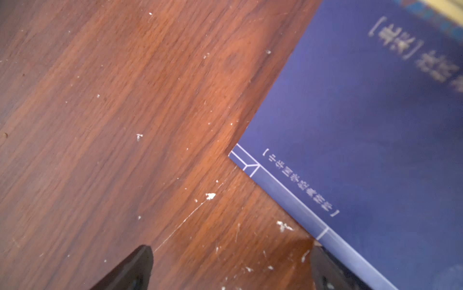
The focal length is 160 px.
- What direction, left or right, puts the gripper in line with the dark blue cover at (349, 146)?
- Right, as far as I can tell.
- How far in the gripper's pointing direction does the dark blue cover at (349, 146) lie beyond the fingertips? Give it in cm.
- Approx. 1.3 centimetres.
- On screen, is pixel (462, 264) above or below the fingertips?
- In the shot, pixel (462, 264) is below the fingertips.
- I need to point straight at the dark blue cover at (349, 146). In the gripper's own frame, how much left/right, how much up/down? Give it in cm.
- Move 6.1 centimetres to the right and 5.3 centimetres up.
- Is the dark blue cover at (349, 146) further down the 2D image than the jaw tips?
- No.
